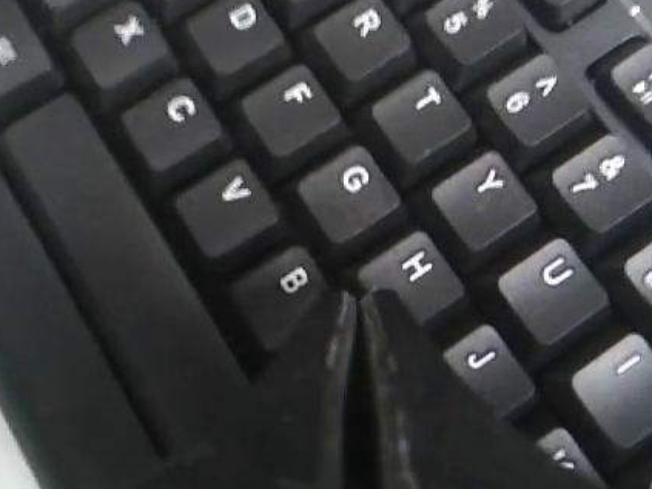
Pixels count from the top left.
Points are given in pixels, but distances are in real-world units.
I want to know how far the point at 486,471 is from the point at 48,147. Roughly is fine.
Approx. 4in.

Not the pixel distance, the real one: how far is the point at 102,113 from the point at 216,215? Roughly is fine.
Approx. 1in.

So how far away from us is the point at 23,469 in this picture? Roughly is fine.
Approx. 6in.

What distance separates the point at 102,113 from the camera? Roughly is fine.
Approx. 5in.

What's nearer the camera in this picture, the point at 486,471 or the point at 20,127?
The point at 486,471.

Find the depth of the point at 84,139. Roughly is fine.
Approx. 5in.

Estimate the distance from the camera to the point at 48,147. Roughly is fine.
Approx. 5in.

